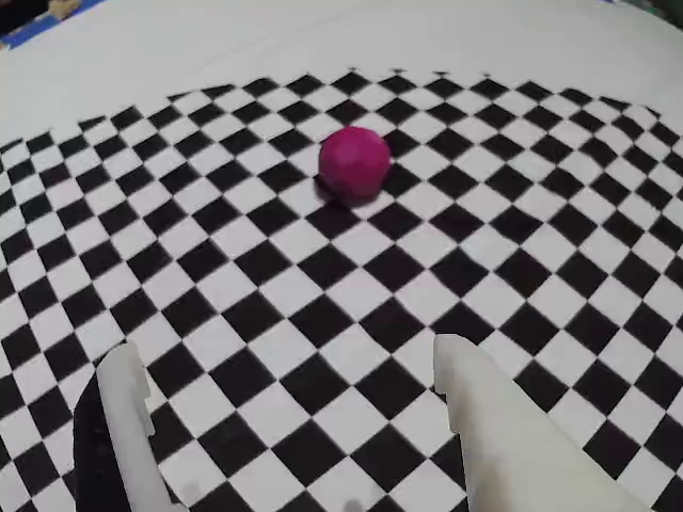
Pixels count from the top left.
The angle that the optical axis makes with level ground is 50 deg.
